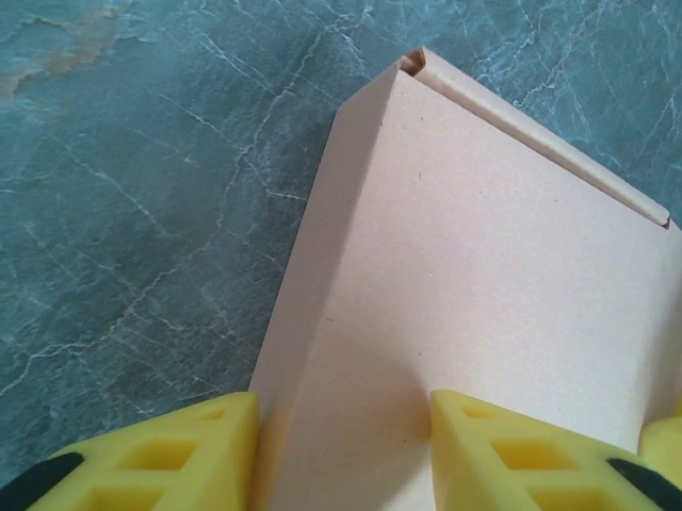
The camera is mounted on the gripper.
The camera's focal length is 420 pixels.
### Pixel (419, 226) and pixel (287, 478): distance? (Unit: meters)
roughly 0.057 meters

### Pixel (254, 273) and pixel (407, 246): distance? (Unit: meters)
roughly 0.047 meters

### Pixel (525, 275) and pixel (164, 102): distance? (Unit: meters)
roughly 0.102 meters

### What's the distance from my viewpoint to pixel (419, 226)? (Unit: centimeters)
9.2 centimeters.

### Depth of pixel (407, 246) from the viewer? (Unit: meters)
0.090 meters from the camera.

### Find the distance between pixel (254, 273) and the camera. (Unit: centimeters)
About 11.7 centimeters from the camera.

